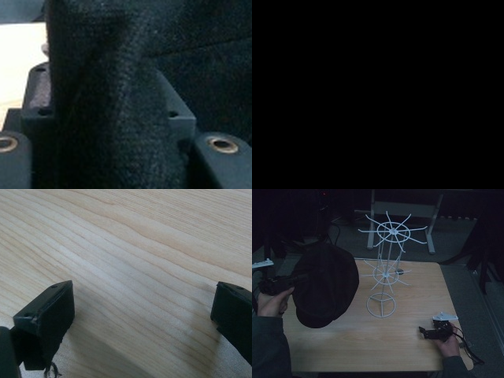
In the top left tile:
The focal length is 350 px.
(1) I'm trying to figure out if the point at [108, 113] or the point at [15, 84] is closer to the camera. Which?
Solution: point at [108, 113]
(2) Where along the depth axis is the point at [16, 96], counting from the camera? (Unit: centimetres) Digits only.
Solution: 48.0
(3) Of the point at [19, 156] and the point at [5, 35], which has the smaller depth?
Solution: point at [19, 156]
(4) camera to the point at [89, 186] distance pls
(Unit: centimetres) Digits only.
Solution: 6.9
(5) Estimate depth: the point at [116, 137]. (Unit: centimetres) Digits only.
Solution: 6.8
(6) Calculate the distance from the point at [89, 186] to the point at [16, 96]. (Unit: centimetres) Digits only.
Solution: 43.8
